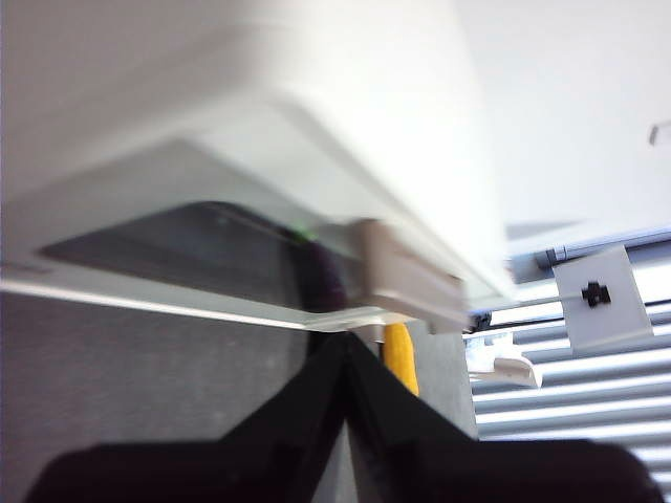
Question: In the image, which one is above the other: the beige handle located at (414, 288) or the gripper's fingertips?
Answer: The beige handle located at (414, 288)

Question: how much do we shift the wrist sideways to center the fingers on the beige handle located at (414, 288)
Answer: Right 26 mm

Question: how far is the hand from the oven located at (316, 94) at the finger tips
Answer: 67 mm

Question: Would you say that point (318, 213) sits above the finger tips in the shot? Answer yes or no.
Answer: Yes

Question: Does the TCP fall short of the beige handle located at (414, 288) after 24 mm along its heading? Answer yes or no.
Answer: Yes

